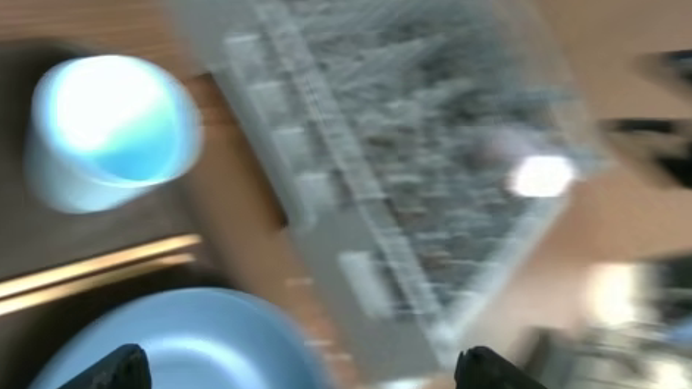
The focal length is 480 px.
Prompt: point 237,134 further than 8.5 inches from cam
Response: yes

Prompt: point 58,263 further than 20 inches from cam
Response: no

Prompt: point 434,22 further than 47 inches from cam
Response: no

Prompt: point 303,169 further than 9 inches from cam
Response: yes

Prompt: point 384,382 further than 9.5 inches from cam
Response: yes

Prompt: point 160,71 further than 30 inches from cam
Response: no

